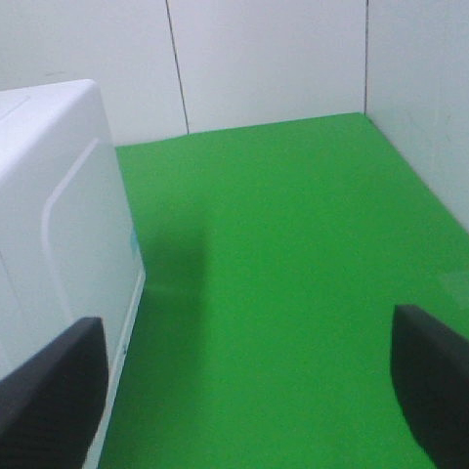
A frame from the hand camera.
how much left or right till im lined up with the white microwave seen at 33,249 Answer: 12.5 cm left
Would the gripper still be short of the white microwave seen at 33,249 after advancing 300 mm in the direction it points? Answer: no
